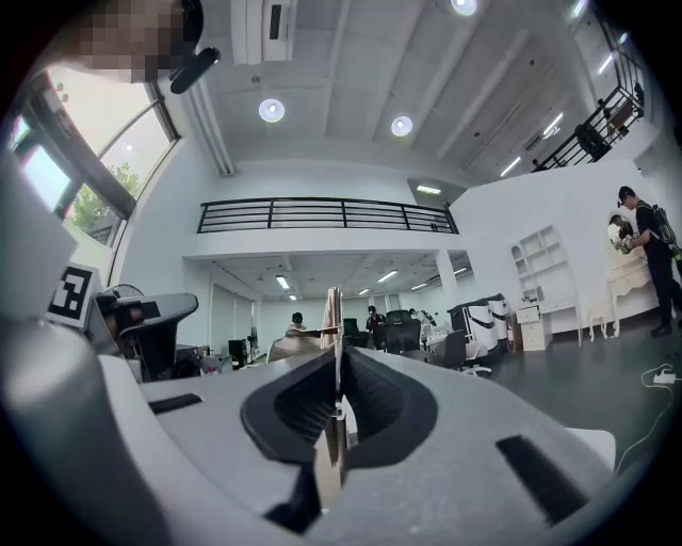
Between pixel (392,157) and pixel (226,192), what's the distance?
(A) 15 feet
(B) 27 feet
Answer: A
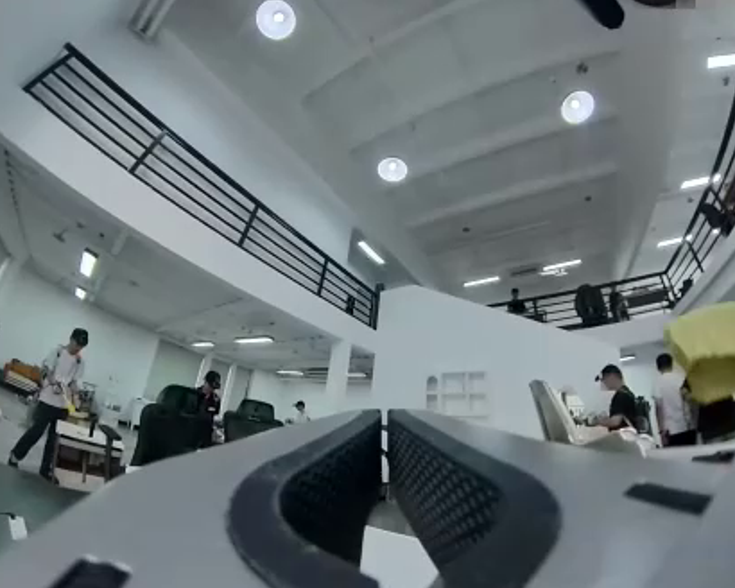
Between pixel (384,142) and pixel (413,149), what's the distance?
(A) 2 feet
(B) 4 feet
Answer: A
